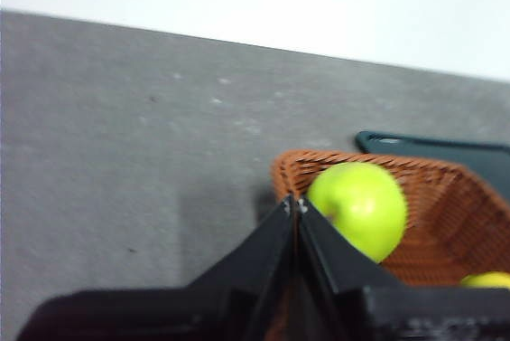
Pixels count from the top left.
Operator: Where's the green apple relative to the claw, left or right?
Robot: right
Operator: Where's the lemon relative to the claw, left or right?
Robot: right
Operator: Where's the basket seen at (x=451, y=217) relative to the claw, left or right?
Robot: right
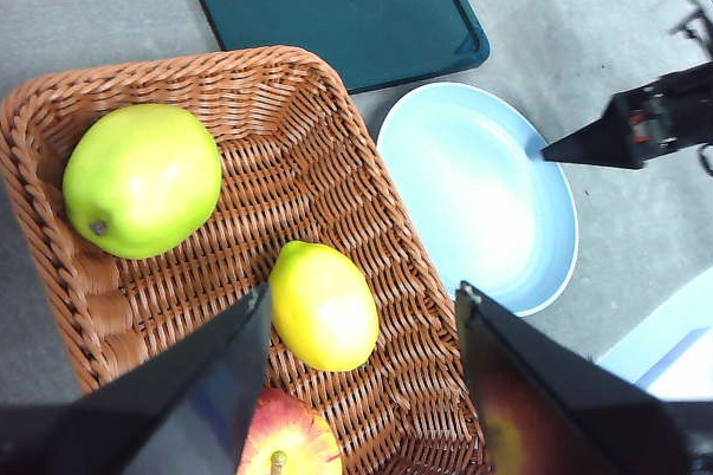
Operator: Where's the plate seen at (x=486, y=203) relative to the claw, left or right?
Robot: right
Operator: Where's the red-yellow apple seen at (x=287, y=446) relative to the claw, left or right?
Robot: left
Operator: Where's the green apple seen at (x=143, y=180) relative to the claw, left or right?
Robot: left
